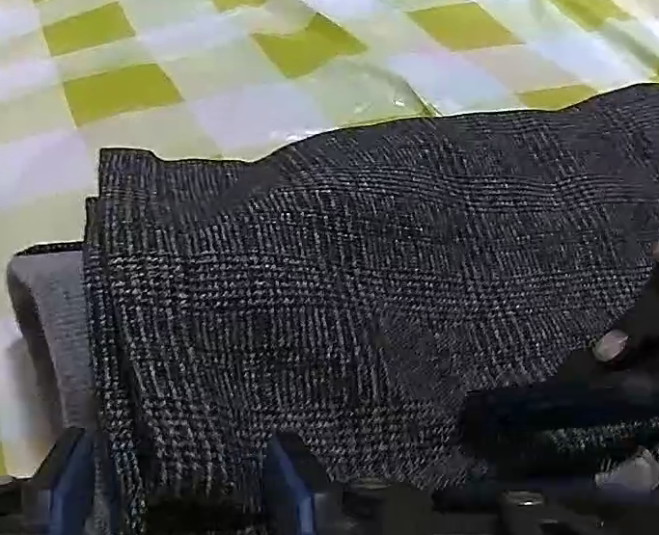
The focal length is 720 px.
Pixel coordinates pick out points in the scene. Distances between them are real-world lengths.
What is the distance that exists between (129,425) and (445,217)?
0.411 feet

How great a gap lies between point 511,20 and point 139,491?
37.6 cm

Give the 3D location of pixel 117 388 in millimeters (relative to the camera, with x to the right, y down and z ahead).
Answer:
(-48, 28, 158)

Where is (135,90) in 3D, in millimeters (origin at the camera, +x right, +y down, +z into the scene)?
(-95, -90, 345)

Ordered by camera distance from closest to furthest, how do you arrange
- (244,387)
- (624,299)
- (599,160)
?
(244,387)
(624,299)
(599,160)

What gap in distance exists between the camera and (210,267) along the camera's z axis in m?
0.182

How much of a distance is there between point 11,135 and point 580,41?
0.327 m

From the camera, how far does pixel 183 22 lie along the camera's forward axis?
41.1cm

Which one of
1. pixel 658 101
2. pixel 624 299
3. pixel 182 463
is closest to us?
pixel 182 463

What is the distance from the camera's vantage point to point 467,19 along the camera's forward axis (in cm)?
41.9

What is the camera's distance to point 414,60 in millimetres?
371

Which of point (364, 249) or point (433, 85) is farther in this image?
point (433, 85)

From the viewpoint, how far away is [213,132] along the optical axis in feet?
1.019

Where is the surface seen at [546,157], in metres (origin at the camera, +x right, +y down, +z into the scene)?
(0.087, -0.043, 0.275)

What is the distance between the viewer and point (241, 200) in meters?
0.206

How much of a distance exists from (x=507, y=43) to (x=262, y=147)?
0.603 ft

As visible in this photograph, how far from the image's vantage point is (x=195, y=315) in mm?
172

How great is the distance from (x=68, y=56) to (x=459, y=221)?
0.266 meters

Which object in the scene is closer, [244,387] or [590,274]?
[244,387]

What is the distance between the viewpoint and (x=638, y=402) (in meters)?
0.143

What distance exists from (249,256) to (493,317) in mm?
76

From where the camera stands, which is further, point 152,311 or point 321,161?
point 321,161

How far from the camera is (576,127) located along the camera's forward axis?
0.296m
